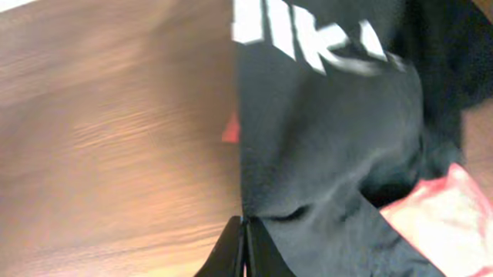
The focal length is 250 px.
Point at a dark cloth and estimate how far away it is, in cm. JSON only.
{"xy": [348, 135], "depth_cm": 30.7}
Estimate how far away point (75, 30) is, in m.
0.369
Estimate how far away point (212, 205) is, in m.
0.335
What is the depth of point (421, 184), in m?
0.302
